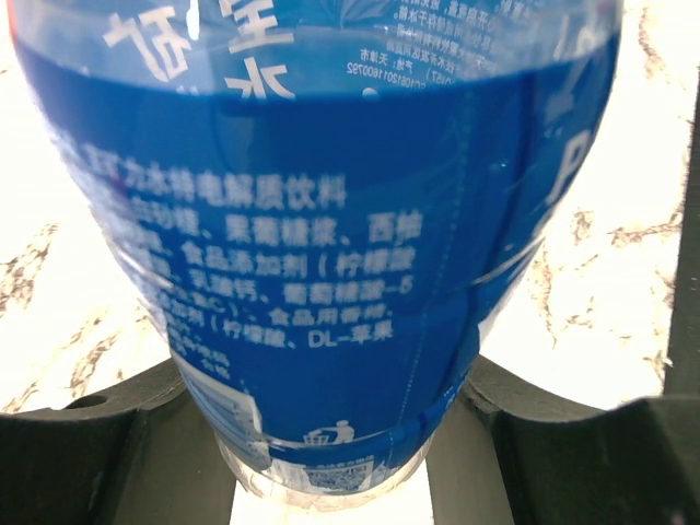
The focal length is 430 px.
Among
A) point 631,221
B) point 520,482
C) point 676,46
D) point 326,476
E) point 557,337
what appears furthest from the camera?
point 676,46

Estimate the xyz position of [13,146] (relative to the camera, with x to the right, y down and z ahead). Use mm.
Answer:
(-236, -85, 295)

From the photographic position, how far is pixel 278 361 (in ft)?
0.19

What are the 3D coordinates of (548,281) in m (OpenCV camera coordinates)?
(0.120, 0.009, 0.262)

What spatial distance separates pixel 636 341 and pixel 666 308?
0.103 feet

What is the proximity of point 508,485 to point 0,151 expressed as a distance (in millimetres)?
370

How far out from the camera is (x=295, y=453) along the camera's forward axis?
75 mm

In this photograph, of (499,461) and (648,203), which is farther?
(648,203)

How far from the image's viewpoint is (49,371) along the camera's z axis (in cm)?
23.9

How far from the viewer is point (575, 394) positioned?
0.778ft

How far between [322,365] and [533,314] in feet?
0.74

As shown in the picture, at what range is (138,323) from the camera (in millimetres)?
250

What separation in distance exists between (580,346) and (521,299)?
4.2 centimetres

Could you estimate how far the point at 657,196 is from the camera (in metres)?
0.29

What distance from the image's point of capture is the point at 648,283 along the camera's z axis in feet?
0.86

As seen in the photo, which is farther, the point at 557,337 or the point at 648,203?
the point at 648,203

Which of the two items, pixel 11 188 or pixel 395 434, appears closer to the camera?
pixel 395 434

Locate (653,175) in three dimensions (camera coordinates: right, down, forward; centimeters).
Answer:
(20.7, -6.4, 29.2)

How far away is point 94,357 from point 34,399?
3.7cm

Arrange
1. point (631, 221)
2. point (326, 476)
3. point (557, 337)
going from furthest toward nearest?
point (631, 221), point (557, 337), point (326, 476)

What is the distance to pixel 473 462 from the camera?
0.08 metres

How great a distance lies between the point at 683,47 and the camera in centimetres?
33.7

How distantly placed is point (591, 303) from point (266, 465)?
23.8cm
